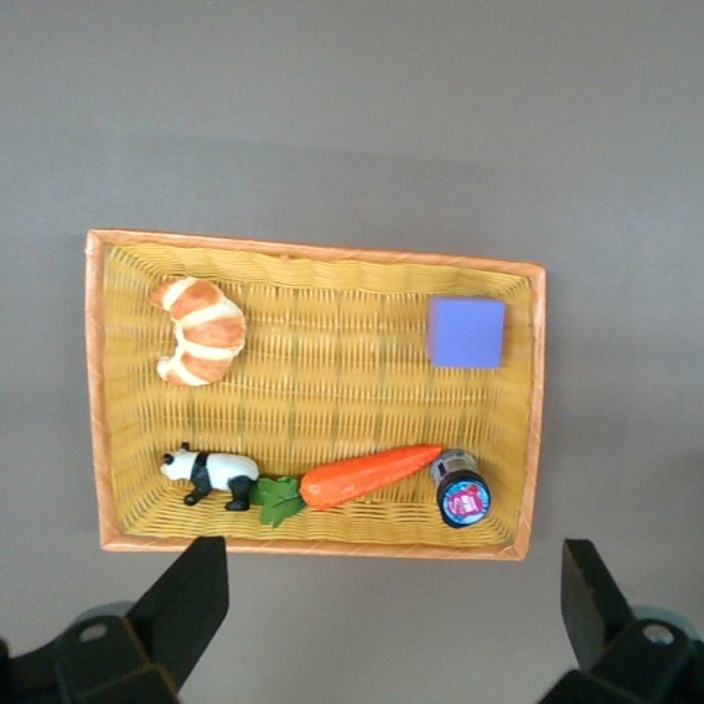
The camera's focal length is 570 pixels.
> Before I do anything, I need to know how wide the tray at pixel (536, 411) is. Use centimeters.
28.0
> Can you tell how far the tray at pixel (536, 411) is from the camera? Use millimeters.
527
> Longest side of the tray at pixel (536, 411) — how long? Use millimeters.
402
